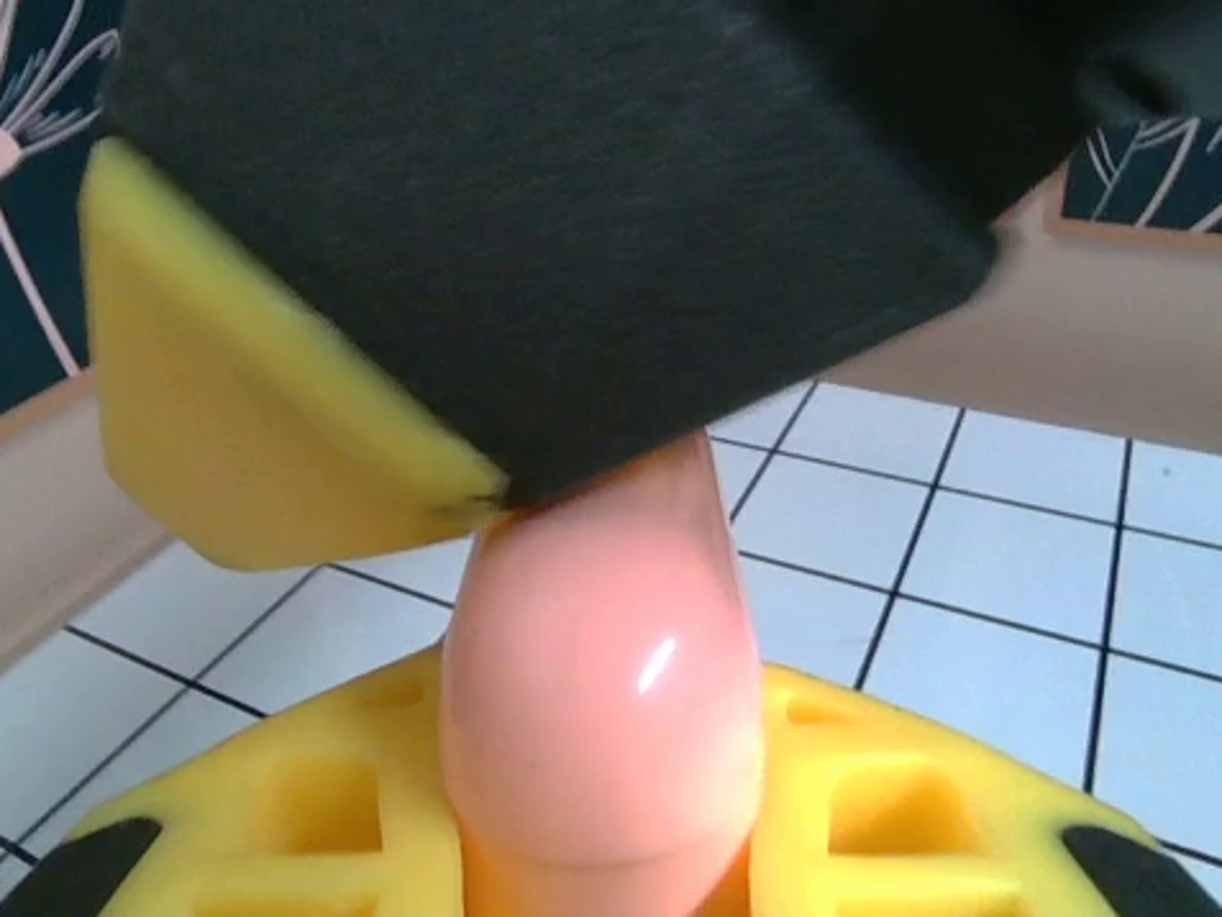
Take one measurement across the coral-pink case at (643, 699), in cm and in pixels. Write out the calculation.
Actual size ≈ 2.1 cm
Edges: (441, 745), (761, 673)
Apparent size = √((761 − 441)² + (745 − 673)²) = 328 px
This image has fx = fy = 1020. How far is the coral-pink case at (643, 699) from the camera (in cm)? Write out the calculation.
Distance from the camera = focal length × actual size / apparent size = 1020 × 2.1 / 328 = 6.5 cm
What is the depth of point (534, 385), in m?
0.06
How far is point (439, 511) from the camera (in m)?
0.07
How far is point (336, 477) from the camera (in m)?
0.07
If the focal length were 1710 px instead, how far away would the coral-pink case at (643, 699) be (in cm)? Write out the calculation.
Distance from the camera = focal length × actual size / apparent size = 1710 × 2.1 / 328 = 10.9 cm
